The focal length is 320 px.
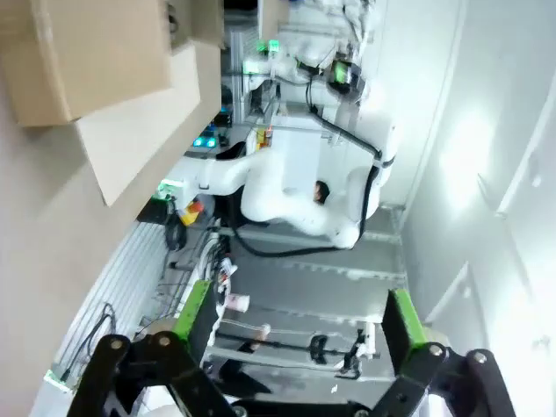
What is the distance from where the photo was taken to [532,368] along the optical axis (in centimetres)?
130.9

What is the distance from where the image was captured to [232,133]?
2.366 meters

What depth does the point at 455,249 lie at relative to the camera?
2714mm

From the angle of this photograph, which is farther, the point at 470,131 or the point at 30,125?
the point at 470,131

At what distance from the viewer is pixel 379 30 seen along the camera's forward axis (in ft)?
9.154

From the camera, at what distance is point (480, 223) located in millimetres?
2349

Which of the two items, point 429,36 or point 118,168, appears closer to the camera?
point 118,168

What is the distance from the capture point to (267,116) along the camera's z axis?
8.020 ft

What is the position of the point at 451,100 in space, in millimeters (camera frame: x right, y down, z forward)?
(1909, -1192, 3006)

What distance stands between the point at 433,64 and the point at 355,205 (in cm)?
289.4

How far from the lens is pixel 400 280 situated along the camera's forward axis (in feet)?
11.417

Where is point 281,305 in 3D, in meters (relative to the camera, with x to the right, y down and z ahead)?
(0.035, 0.948, 3.033)

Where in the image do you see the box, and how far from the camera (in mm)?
[85,59], 262 mm

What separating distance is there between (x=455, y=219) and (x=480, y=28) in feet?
6.374

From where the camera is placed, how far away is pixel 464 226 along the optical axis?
2.622 m

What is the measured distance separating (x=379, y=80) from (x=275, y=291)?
250.1cm

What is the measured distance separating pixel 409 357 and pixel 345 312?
3.167 metres

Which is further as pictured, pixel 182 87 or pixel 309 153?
pixel 309 153
